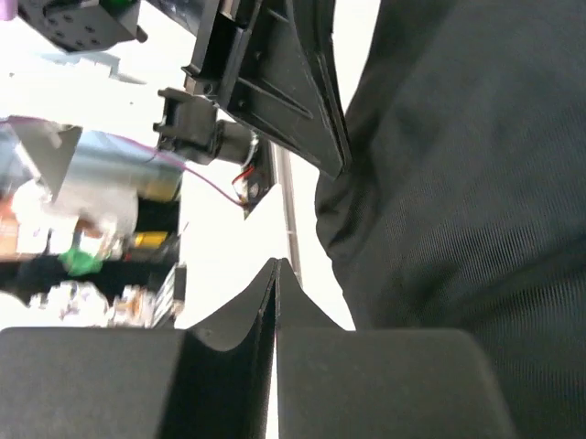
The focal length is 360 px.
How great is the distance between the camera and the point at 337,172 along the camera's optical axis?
20.6 centimetres

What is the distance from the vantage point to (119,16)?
24.6 centimetres

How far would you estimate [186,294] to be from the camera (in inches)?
33.47

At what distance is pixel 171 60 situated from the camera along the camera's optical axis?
82.7cm

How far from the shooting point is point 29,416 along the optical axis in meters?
0.029

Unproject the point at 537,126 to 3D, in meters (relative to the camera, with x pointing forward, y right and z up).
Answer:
(0.150, 0.103, 0.042)

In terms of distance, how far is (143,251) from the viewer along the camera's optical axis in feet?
9.726

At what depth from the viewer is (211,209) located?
74.8 cm

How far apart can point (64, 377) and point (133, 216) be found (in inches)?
108.71

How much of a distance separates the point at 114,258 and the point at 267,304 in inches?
114.38

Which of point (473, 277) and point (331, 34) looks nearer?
point (473, 277)

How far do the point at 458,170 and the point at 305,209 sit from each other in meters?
0.227

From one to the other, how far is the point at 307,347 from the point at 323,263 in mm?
319

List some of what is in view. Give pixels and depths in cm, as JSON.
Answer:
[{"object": "clothing", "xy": [459, 182], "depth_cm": 17.9}]

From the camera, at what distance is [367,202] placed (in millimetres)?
246

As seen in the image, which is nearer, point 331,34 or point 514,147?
point 514,147

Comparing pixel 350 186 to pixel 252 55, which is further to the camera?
pixel 350 186

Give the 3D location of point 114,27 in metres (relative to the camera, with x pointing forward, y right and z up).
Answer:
(0.252, -0.127, 0.141)
